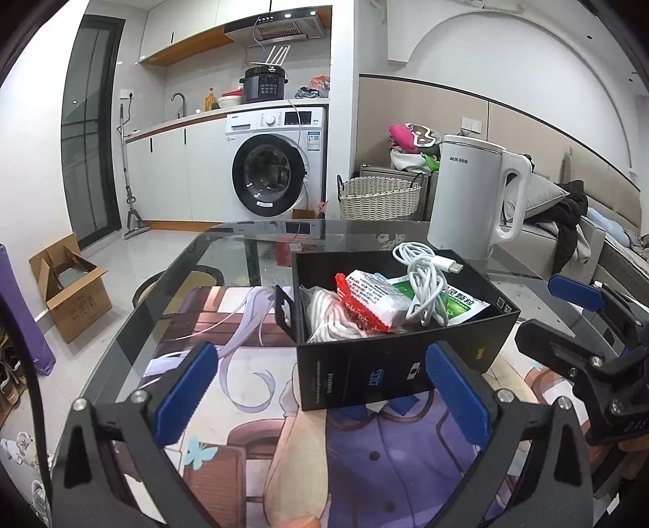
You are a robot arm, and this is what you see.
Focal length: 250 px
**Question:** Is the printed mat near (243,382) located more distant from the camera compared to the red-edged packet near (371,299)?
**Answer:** Yes

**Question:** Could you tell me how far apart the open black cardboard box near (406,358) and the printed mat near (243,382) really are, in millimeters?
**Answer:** About 131 mm

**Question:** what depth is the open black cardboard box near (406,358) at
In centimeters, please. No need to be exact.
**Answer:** About 15 cm

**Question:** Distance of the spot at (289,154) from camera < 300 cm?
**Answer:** Yes

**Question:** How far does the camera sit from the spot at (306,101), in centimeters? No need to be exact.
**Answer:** About 118 cm

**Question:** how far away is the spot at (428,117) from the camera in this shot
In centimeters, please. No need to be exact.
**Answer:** About 150 cm

